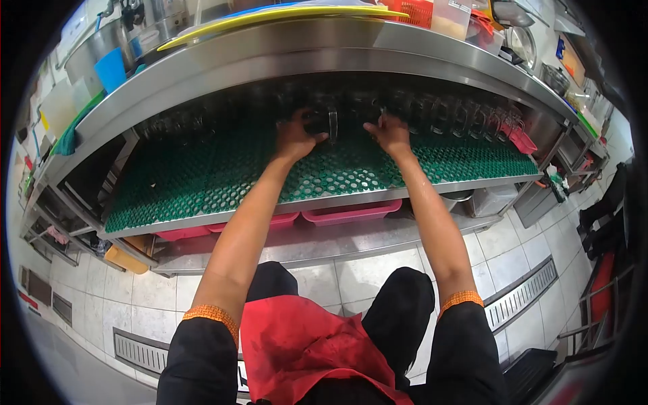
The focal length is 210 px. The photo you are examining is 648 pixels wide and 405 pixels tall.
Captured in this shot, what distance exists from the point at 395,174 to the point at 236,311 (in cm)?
42.2

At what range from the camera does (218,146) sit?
1.745 ft

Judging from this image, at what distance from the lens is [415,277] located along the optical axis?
0.500 meters

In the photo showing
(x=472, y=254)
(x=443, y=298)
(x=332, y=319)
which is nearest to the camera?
(x=443, y=298)

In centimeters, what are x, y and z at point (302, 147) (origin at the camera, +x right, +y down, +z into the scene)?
(-4.6, -12.9, 40.7)

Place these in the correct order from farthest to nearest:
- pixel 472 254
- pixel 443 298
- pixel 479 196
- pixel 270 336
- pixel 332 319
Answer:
pixel 472 254 → pixel 479 196 → pixel 332 319 → pixel 270 336 → pixel 443 298

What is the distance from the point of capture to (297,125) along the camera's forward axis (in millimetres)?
419

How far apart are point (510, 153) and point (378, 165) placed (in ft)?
2.037

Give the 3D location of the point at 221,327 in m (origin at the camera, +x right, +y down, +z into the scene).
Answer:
(-0.120, 0.135, 0.190)

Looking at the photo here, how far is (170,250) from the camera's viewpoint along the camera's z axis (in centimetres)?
74.1

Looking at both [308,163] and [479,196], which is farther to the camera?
[479,196]

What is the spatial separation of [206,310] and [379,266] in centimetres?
78.0

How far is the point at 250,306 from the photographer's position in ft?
1.524

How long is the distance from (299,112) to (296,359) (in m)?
0.598

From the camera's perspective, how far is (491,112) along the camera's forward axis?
0.464 meters

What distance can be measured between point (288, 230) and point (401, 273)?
17.72 inches

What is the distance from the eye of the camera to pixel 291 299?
20.50 inches

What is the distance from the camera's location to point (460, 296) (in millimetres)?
251

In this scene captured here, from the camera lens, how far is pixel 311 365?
402mm

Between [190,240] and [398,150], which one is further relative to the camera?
[190,240]

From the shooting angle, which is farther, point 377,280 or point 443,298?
point 377,280

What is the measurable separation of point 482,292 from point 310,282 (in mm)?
864

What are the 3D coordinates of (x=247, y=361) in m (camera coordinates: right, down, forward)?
(-0.209, 0.411, 0.424)
